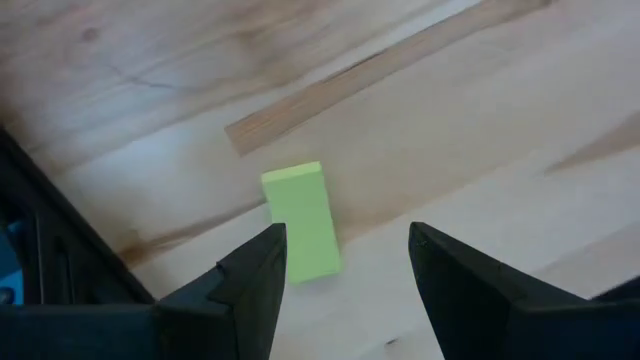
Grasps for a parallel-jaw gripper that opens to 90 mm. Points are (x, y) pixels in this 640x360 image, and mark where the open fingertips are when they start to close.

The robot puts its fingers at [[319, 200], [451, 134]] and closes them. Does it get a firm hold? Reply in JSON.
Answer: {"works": false, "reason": "finger_hits_object"}

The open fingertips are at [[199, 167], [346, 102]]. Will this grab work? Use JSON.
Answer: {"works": false, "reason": "misses"}

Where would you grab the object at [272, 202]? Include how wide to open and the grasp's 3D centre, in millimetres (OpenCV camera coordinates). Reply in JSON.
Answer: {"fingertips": [[240, 227], [365, 216]], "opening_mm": 70, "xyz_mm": [-10, 22, 181]}

